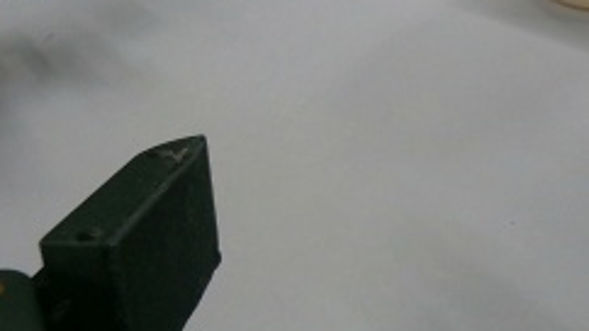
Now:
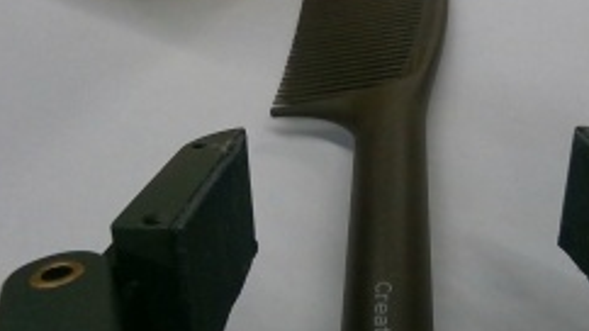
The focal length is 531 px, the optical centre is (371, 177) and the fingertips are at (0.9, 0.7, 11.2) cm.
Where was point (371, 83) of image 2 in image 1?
out of view
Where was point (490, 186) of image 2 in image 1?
out of view
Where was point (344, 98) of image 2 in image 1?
out of view
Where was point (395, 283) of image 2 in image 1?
out of view
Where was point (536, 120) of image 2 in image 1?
out of view
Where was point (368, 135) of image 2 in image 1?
out of view
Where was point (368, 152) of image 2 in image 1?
out of view
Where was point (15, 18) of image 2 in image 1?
[462, 30]
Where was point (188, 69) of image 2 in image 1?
out of view
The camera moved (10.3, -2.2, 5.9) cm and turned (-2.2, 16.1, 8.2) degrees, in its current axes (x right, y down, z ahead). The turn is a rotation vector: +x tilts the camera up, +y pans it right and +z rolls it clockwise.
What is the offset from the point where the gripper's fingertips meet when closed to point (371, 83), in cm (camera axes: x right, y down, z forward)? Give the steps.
Same point in image 1: out of view, so can't triangulate
Estimated depth ≈ 15.4 cm
Right of the camera = (x - centre x) × depth / focal length = (371 - 371) × 15.4 / 531 = 0.0 cm
Down from the camera = (y - centre y) × depth / focal length = (83 - 177) × 15.4 / 531 = -2.7 cm
From the fingertips = (right, down, depth) - fingertips = (0.0, -2.7, 15.4) - (0.9, 0.7, 11.2) = (-0.9, -3.4, 4.2) cm
Between the fingers? no
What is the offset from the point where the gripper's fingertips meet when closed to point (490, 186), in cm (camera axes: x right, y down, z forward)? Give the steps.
Same point in image 1: out of view, so can't triangulate
Estimated depth ≈ 13.5 cm
Right of the camera = (x - centre x) × depth / focal length = (490 - 371) × 13.5 / 531 = 3.0 cm
Down from the camera = (y - centre y) × depth / focal length = (186 - 177) × 13.5 / 531 = 0.2 cm
From the fingertips = (right, down, depth) - fingertips = (3.0, 0.2, 13.5) - (0.9, 0.7, 11.2) = (2.1, -0.5, 2.3) cm
Between the fingers? no
